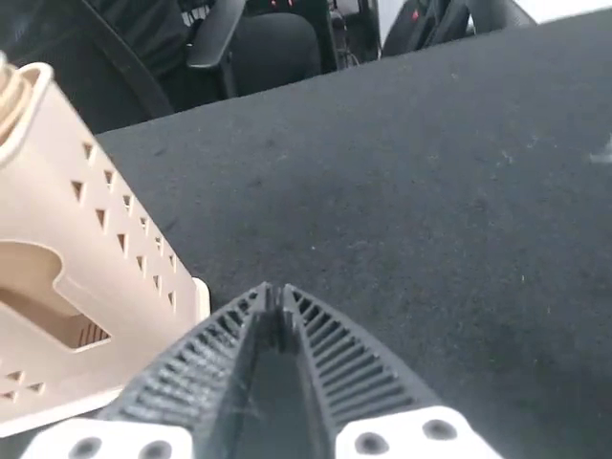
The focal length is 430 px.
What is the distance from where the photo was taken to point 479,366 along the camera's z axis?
205 millimetres

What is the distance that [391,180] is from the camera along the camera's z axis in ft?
0.954

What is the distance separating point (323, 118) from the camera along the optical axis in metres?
0.349

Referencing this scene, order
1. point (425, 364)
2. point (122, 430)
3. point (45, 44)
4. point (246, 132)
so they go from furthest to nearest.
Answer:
point (45, 44) > point (246, 132) > point (425, 364) > point (122, 430)

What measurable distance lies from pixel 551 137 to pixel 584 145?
0.020 m

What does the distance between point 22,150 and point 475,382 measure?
205mm

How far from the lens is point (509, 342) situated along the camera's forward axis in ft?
0.682

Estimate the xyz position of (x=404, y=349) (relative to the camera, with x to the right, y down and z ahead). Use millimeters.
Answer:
(52, 63, 218)

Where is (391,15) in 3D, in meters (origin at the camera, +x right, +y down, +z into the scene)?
(0.211, -0.482, 1.015)

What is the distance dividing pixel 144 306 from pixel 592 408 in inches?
7.82

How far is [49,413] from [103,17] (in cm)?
48.1

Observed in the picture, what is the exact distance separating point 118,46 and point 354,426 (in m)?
0.595

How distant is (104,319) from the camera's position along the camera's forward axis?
0.189 m

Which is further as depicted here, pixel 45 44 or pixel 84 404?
pixel 45 44

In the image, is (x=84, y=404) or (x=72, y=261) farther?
(x=84, y=404)

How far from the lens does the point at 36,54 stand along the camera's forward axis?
21.92 inches

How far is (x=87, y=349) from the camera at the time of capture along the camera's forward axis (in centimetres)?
19.9

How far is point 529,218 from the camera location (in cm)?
24.7

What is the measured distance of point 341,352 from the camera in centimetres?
10.2

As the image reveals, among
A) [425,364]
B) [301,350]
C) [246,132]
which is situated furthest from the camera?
[246,132]

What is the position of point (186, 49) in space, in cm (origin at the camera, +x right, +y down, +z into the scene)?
(-17.8, -27.1, 68.1)

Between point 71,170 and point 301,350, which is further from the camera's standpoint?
point 71,170

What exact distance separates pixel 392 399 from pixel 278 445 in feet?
0.409
